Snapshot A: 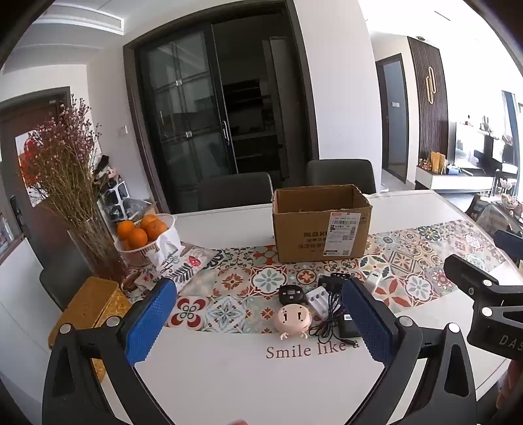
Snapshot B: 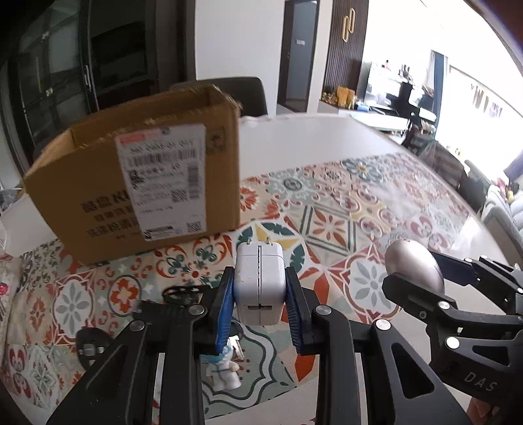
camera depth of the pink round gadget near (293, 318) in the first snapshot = 0.34 m
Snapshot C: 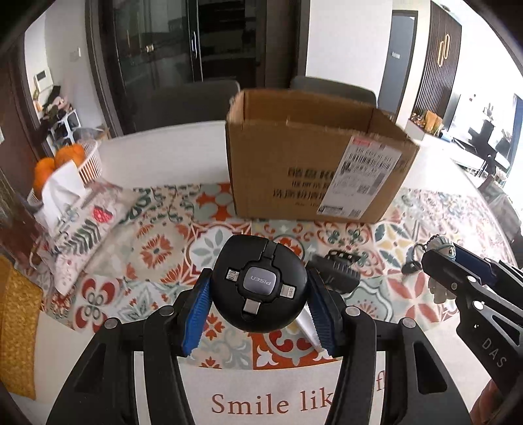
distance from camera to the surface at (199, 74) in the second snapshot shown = 0.99 m
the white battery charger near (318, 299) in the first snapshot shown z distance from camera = 0.40 m
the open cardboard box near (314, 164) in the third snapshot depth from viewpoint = 0.21 m
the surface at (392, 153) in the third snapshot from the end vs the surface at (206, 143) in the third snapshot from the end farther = the surface at (392, 153) in the third snapshot from the end
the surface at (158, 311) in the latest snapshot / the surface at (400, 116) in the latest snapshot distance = 3.22 m
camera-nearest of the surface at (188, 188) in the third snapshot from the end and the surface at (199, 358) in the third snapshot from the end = the surface at (199, 358) in the third snapshot from the end
